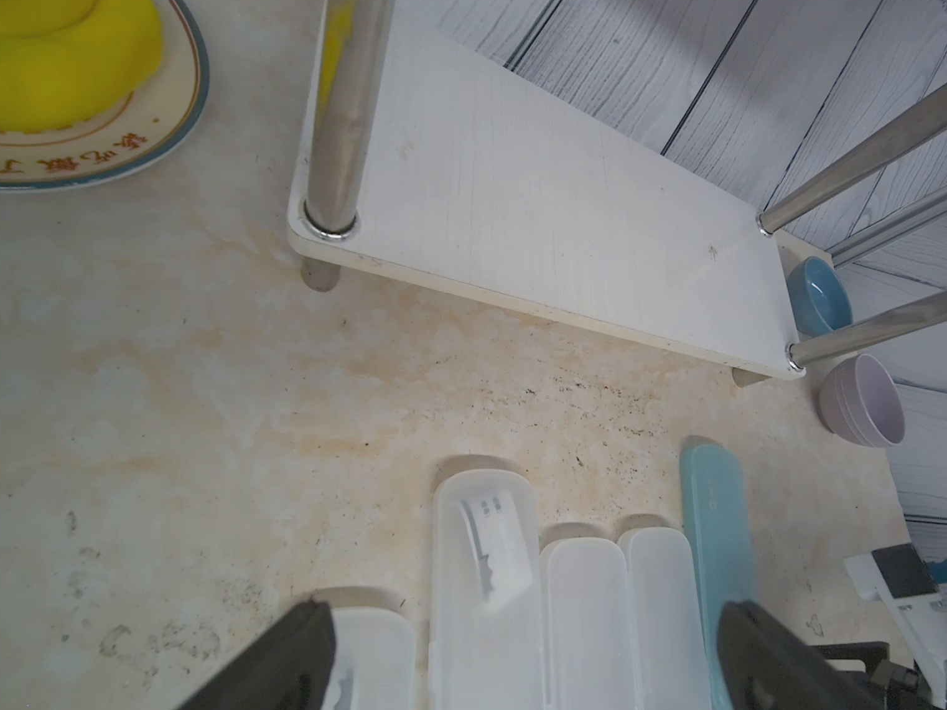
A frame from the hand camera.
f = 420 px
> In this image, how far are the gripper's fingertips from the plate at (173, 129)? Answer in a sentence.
From the end effector fingertips to the plate at (173, 129) it is 0.315 m.
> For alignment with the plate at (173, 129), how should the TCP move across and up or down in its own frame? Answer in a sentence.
The sideways and vertical offset from the gripper's axis to the plate at (173, 129) is 0.201 m to the left and 0.099 m up.
